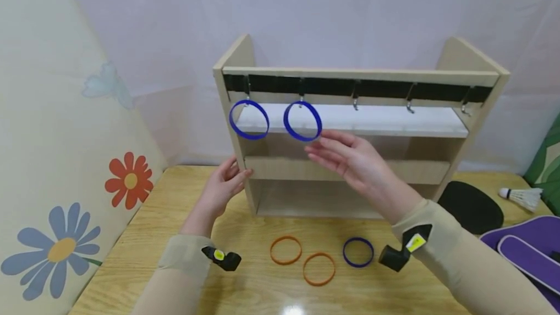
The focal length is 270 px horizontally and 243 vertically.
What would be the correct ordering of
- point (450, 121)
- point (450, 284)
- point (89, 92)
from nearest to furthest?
1. point (450, 284)
2. point (450, 121)
3. point (89, 92)

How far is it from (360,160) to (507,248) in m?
0.401

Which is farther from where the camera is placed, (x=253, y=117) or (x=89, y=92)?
(x=89, y=92)

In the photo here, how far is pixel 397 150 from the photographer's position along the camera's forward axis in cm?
69.5

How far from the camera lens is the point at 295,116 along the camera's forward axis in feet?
1.483

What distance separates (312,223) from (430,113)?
0.360 m

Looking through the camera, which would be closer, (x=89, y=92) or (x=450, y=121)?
(x=450, y=121)

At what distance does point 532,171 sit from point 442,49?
0.468 m

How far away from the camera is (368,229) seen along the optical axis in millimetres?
596

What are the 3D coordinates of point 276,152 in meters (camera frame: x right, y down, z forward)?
(-0.010, -0.016, 0.739)

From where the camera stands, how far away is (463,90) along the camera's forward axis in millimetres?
361

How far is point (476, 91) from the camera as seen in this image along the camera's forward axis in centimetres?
36.0

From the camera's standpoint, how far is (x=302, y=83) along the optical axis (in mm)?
382

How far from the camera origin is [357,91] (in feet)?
1.259

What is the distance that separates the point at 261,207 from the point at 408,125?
39.7 cm

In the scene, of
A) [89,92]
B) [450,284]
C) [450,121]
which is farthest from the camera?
[89,92]

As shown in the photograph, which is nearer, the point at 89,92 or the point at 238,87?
the point at 238,87

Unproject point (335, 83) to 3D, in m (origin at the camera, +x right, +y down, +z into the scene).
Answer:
(0.079, -0.117, 0.378)

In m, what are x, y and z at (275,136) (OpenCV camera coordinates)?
(-0.012, -0.062, 0.712)

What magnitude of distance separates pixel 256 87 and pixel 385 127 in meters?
0.222

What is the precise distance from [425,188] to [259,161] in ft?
1.117

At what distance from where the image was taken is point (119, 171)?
0.630 m

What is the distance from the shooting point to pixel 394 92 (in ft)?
1.236
